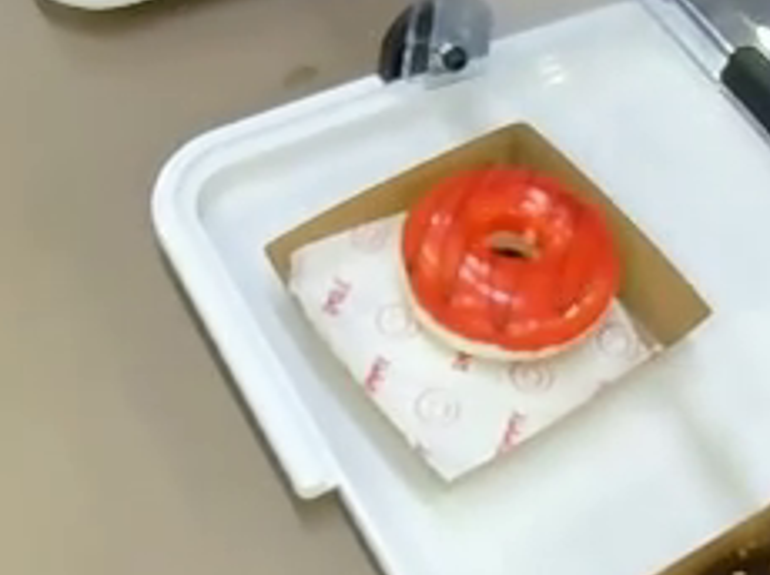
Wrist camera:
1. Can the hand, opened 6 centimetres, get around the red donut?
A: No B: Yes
A
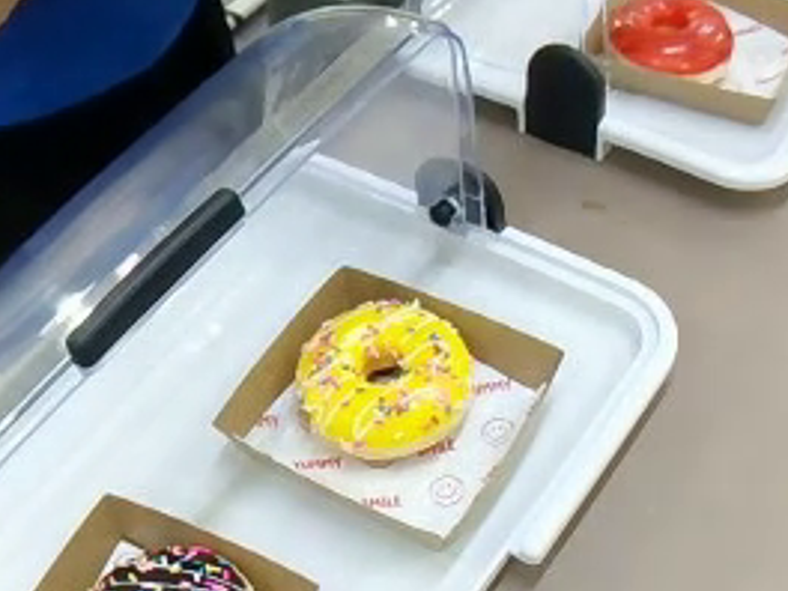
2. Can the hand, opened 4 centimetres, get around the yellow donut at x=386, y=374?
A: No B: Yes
A
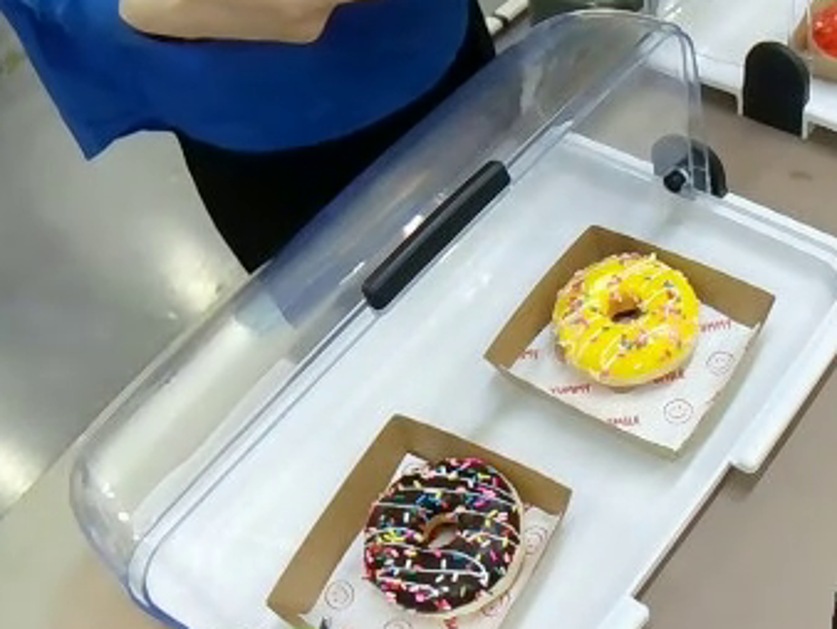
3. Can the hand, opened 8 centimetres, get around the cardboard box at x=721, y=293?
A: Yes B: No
B
